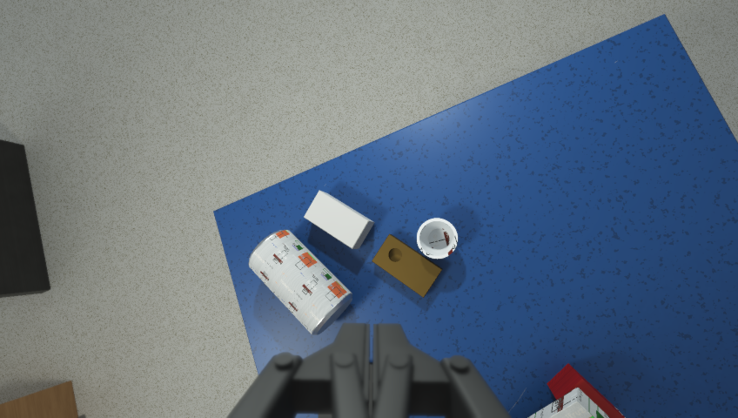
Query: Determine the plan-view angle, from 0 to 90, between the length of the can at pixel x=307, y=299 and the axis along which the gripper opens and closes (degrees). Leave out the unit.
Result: 41
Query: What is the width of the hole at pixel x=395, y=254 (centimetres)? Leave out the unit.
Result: 1.7
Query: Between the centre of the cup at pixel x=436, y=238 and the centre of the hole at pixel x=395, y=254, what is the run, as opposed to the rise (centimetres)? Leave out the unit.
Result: 5.5
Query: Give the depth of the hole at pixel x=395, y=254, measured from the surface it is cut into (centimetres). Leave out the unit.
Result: 0.7
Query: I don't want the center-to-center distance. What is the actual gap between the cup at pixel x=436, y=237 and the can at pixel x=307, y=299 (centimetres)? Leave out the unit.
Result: 9.8
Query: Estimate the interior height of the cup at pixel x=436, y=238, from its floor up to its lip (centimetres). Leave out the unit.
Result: 3.1
